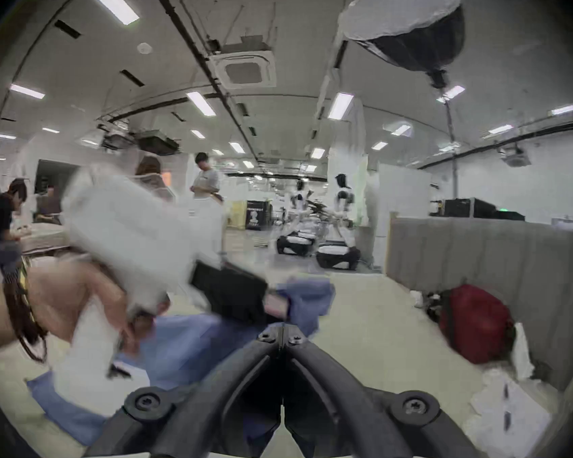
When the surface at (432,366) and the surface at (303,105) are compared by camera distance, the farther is the surface at (303,105).
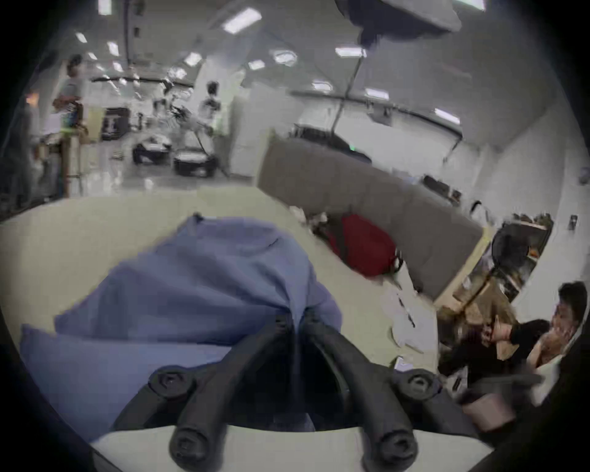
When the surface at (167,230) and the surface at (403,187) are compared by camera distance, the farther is the surface at (403,187).
